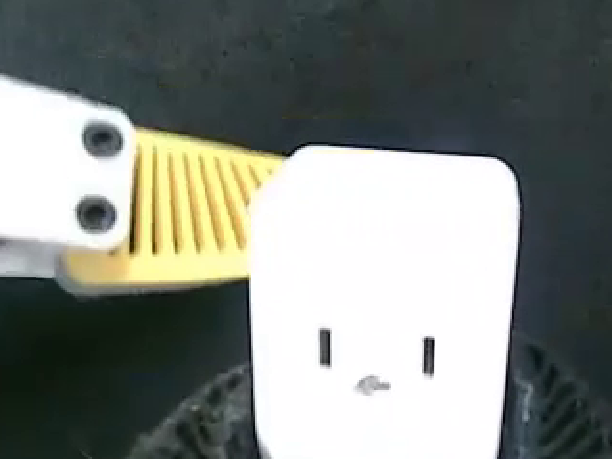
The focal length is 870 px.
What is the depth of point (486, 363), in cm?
11.1
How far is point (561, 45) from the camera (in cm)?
26.4
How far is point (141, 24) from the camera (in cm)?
24.7
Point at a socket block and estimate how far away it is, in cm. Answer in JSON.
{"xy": [380, 290], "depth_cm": 10.9}
